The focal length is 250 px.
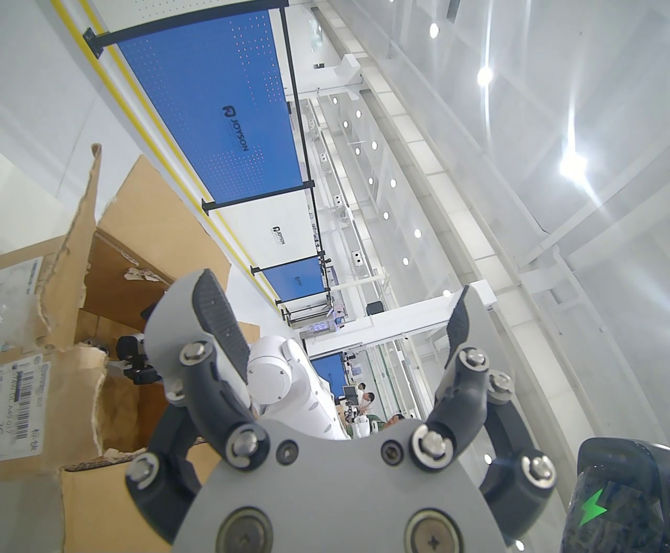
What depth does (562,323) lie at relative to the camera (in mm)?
4346

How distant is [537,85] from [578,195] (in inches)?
72.36

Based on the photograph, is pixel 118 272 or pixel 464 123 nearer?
pixel 118 272

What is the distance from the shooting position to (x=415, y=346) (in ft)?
23.02

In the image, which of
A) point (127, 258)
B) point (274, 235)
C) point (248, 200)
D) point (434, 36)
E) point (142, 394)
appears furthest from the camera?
point (434, 36)

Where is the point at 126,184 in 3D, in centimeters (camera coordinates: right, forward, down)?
(-26.7, 29.6, -11.4)

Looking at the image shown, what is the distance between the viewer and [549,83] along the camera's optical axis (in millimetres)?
3405

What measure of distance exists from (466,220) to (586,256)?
234.4cm

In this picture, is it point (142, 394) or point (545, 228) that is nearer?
point (142, 394)

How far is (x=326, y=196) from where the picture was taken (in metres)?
7.36

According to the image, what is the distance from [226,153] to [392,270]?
19.633 ft

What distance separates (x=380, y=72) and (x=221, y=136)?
7312 mm

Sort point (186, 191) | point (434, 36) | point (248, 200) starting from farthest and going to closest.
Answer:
point (434, 36), point (248, 200), point (186, 191)

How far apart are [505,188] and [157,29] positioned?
5.40 m

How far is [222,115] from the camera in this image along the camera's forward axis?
1.81 m

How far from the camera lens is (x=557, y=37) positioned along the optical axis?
119.84 inches

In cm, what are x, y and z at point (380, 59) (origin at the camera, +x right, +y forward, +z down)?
(111.5, 684.4, -618.7)

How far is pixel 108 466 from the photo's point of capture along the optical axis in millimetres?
210

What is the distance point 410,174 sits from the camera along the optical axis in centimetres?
663.5

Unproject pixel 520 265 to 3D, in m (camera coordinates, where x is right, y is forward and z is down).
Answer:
(3.473, 4.769, -0.208)

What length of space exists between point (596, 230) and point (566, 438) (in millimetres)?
3516

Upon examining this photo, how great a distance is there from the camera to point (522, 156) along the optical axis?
4220mm

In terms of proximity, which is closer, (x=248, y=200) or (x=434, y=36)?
(x=248, y=200)
